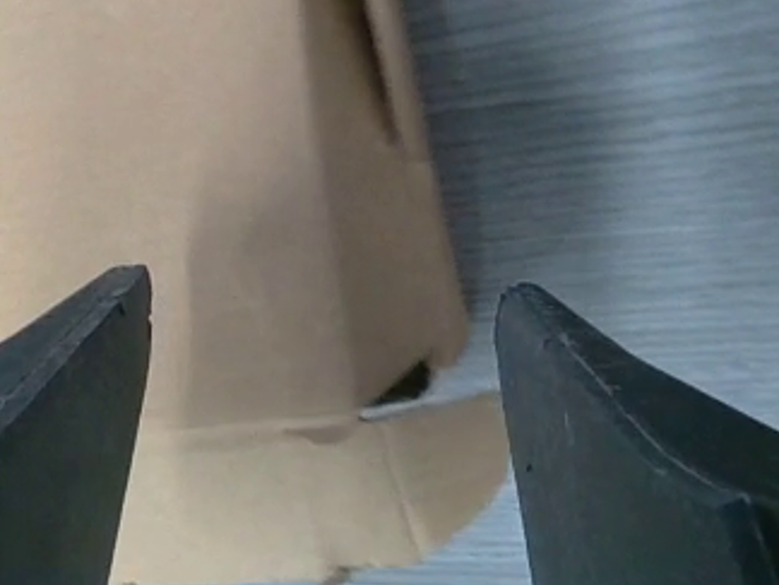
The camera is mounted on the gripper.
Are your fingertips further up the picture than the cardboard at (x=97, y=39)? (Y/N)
N.
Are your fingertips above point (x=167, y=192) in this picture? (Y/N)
N.
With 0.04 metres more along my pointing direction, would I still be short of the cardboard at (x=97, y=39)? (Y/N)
Y
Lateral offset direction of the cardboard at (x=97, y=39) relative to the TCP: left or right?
Left, that's it.
